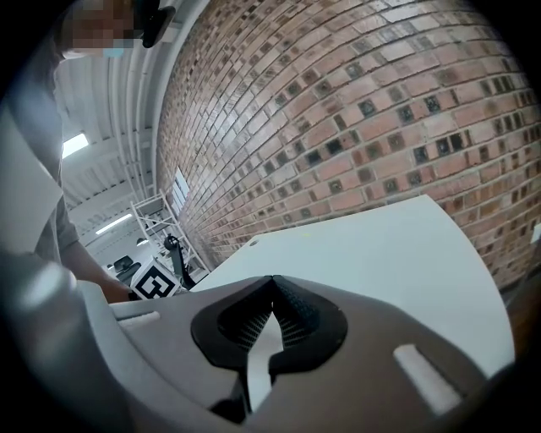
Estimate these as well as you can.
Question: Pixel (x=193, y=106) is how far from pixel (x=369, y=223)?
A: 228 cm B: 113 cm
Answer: B

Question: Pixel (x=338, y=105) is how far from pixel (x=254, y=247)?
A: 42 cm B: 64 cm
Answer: B

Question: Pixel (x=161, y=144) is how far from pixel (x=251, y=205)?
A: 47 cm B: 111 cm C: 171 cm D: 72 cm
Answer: C

